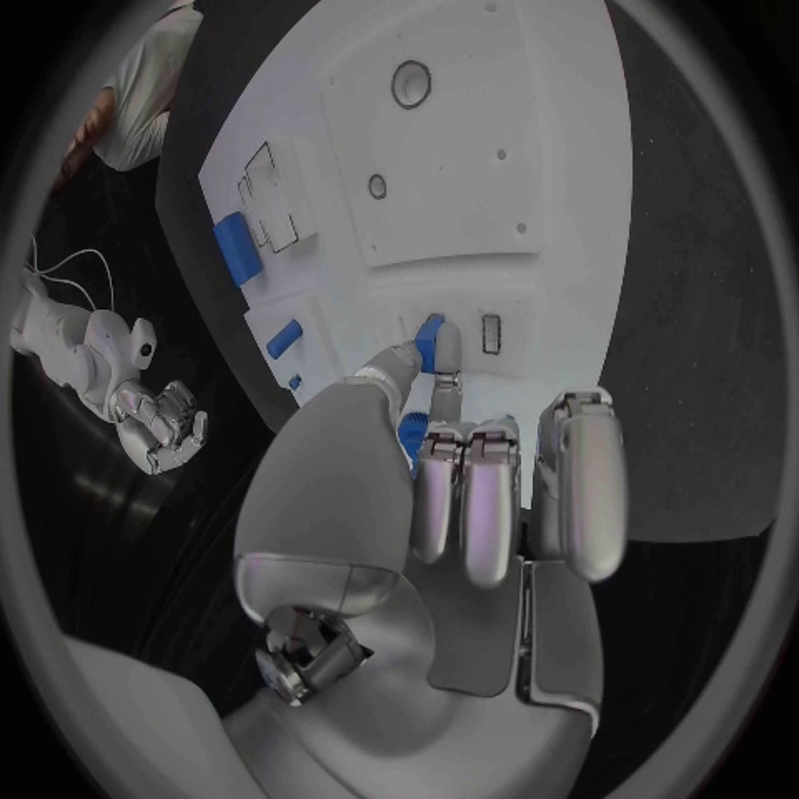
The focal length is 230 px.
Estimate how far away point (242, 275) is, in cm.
18.4
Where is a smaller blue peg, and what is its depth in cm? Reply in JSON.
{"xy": [285, 340], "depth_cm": 19.4}
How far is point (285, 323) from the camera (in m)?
0.218
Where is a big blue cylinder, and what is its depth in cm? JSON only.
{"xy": [233, 250], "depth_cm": 16.9}
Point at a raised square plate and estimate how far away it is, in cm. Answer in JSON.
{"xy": [436, 152], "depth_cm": 8.6}
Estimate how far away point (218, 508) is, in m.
0.821
